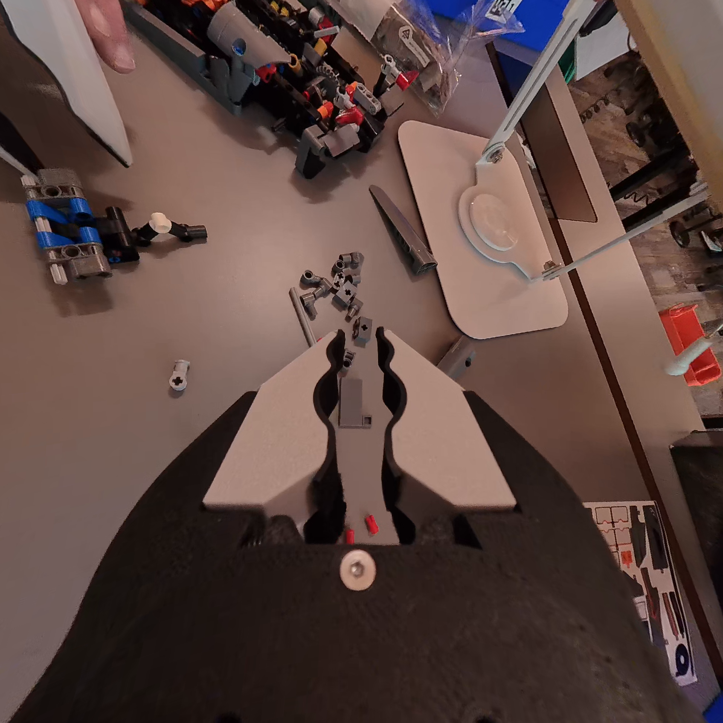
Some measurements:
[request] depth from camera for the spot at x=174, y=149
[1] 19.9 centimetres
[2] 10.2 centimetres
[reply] 1
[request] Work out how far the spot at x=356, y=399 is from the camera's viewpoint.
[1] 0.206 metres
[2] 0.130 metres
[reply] 1
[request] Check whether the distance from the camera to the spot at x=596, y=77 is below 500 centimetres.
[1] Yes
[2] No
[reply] 1
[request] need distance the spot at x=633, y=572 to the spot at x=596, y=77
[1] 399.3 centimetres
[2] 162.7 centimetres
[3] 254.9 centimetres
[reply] 1
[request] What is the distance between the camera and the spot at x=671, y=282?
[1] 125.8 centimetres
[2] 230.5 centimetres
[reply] 2
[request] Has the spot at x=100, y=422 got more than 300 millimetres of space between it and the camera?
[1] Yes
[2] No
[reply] 2
